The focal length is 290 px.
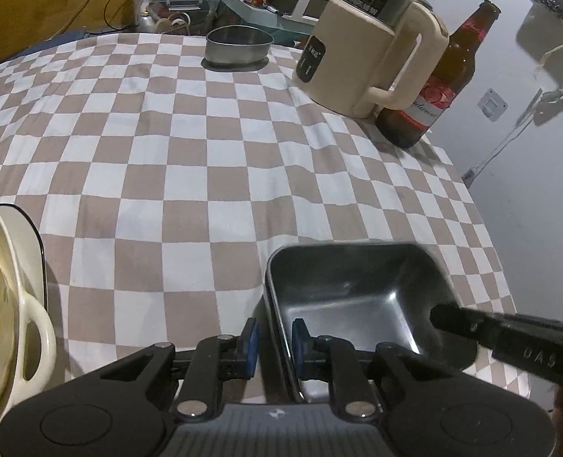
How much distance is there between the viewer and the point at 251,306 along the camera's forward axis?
0.198 metres

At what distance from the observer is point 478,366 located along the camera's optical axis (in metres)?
0.241

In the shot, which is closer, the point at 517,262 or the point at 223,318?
the point at 223,318

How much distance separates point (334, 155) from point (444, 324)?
216 millimetres

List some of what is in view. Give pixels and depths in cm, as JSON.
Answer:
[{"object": "cream kettle", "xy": [372, 57], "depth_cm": 29.6}, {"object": "brown beer bottle", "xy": [441, 88], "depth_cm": 28.9}, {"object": "round metal pan", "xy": [239, 46], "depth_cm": 32.6}, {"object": "dark rectangular metal tray", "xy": [353, 286], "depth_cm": 20.8}]

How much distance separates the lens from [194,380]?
66 mm

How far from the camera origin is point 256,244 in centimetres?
22.7

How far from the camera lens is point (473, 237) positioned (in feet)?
1.129

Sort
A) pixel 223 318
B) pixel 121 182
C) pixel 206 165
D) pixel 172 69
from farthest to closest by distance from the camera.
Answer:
pixel 172 69
pixel 206 165
pixel 121 182
pixel 223 318

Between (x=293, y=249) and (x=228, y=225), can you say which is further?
(x=228, y=225)

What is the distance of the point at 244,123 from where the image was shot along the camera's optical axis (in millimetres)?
300

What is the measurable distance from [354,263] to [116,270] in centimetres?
17.2

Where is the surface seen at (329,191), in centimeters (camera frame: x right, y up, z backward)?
(4.8, 3.7, -28.1)

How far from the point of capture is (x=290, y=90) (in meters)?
0.362

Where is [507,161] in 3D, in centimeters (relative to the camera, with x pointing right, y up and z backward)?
(44.3, 14.8, -41.8)

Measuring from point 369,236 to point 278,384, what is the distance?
0.164m

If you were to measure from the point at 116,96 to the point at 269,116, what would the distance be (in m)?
0.187

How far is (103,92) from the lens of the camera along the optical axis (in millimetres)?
268
